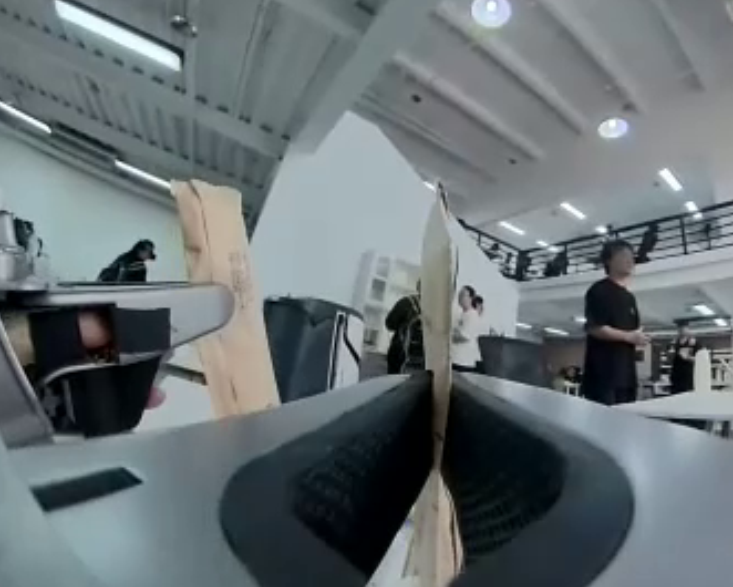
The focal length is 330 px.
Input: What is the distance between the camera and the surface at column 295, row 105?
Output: around 8.4 ft
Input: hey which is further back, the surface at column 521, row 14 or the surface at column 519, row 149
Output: the surface at column 519, row 149
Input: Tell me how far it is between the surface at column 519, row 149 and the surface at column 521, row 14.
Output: around 11.1 ft
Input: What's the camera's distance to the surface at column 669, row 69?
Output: around 10.6 ft
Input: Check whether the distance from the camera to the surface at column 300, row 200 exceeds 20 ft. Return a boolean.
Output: false
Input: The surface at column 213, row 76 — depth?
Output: around 8.0 ft
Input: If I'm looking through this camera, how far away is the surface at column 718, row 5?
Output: around 5.9 ft
